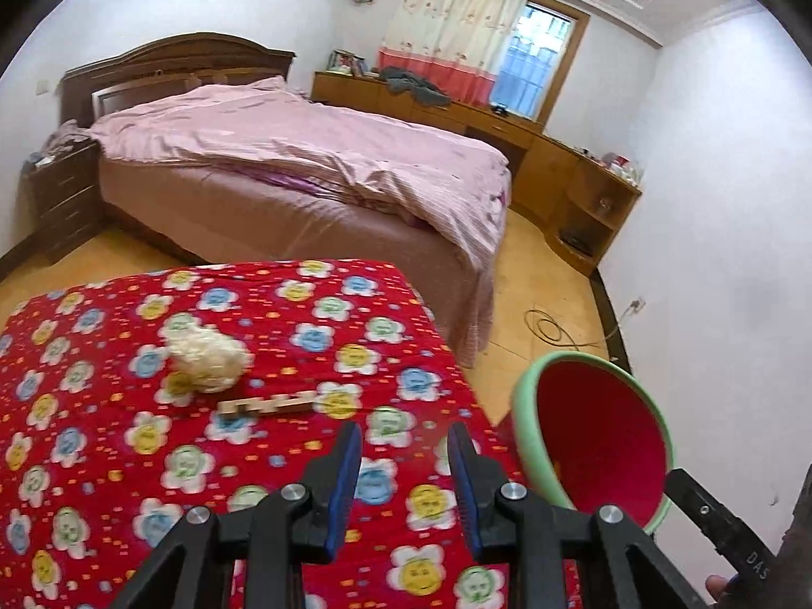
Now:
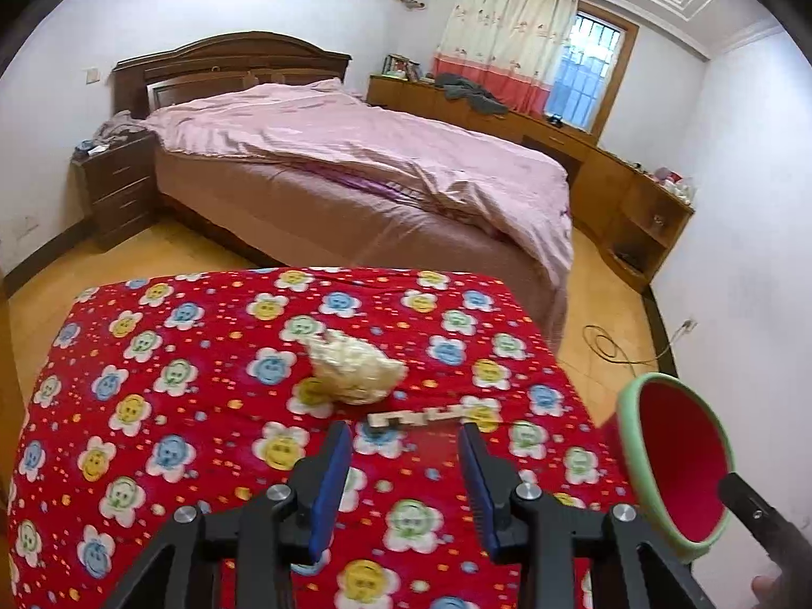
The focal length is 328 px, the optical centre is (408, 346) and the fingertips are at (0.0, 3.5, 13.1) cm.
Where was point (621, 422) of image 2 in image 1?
[515, 405]
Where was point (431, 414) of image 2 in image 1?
[280, 400]
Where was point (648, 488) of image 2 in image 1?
[544, 475]
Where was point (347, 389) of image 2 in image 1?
[200, 378]
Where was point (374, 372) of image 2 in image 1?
[220, 360]
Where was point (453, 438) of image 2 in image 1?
[304, 424]
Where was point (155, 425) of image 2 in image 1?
[59, 419]
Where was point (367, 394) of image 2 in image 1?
[218, 382]
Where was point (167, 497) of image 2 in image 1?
[64, 480]
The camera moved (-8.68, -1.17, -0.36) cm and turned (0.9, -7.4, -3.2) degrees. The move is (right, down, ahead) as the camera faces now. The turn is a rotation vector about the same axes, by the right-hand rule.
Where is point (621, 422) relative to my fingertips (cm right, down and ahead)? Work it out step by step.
In image 1: (515, 405)
Lens distortion: too large to triangulate
Estimated depth ~ 27.9 cm
Right of the camera ~ 21.8 cm
Down from the camera ~ 7.8 cm
From the fingertips = (right, down, depth) - fingertips = (21.8, 7.8, 27.9) - (0.0, 3.5, 13.1) = (21.8, 4.3, 14.8) cm
Between the fingers? no
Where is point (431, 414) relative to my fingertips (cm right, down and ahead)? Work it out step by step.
In image 1: (280, 400)
Lens distortion: too large to triangulate
Estimated depth ~ 24.7 cm
Right of the camera = (x - centre x) * depth / focal length = (431 - 408) * 24.7 / 328 = 1.7 cm
Down from the camera = (y - centre y) * depth / focal length = (414 - 346) * 24.7 / 328 = 5.1 cm
From the fingertips = (right, down, depth) - fingertips = (1.7, 5.1, 24.7) - (0.0, 3.5, 13.1) = (1.7, 1.6, 11.6) cm
Between the fingers? no
